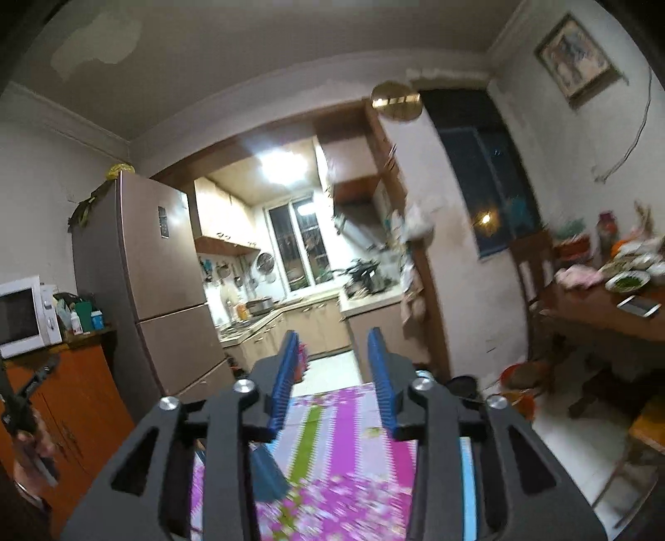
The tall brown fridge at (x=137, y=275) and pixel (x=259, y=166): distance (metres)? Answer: ~2.0 m
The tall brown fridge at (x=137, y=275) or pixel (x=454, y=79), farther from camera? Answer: Probably pixel (x=454, y=79).
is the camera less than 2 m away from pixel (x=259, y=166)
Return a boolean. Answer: False
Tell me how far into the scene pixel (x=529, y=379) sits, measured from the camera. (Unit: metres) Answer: Roughly 1.1 m from the viewpoint.
